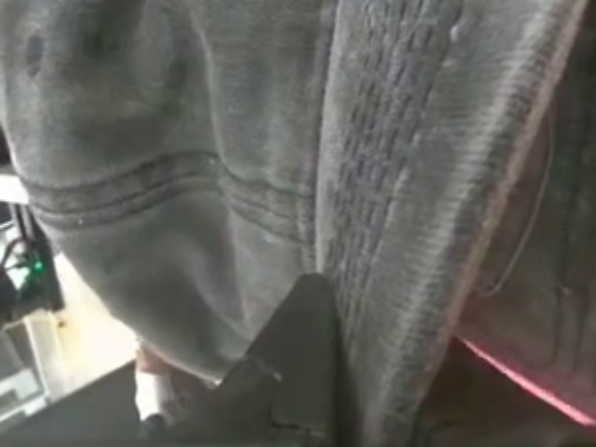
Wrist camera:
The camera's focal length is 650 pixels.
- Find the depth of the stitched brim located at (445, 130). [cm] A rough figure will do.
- 8 centimeters
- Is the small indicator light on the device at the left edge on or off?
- The small indicator light is on.
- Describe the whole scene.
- A worn grey fabric item with rows of stitching, which looks like a cap, fills most of the view close to the camera. A dark gripper finger points up against it from the bottom. At the left there is a bright surface with some equipment, and a pinkish-red line glows at the lower right.
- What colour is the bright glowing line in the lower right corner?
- Pinkish red
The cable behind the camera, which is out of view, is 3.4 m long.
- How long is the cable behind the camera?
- The cable behind the camera is 3.4 m long.
